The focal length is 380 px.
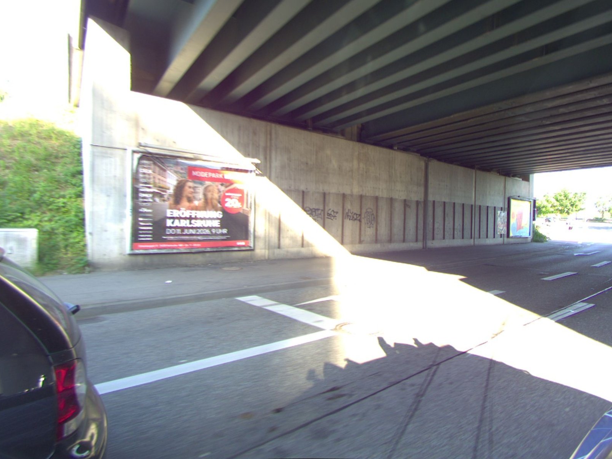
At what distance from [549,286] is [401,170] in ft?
31.4

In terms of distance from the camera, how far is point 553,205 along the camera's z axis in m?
76.8

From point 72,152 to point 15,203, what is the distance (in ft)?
11.5

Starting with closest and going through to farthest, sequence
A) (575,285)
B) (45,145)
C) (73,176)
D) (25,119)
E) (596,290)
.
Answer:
(596,290)
(575,285)
(73,176)
(45,145)
(25,119)

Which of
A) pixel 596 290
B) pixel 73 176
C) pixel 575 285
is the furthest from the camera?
pixel 73 176

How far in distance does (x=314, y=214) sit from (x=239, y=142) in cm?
390

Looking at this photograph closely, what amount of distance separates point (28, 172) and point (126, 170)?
15.7ft

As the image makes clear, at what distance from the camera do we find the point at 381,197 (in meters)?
16.9

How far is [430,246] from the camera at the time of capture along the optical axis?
63.2ft

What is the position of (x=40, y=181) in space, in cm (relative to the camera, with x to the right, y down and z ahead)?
(-845, -148, 1220)

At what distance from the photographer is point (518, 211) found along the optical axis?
86.5 ft

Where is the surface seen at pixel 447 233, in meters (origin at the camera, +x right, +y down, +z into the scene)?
(7.71, 0.23, 20.58)

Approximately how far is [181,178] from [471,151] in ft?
51.7

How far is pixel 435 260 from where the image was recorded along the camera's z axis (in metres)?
14.0

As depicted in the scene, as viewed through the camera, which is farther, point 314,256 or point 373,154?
point 373,154

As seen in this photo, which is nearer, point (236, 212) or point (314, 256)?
point (236, 212)

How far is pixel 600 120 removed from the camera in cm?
1392

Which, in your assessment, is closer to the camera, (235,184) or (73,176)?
(235,184)

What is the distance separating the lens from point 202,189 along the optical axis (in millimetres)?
11346

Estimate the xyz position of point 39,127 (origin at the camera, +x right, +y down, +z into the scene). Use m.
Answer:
(-10.39, -3.84, 14.97)

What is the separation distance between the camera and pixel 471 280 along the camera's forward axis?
10.3m

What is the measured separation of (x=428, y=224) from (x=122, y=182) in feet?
47.3

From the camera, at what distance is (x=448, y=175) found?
20480mm
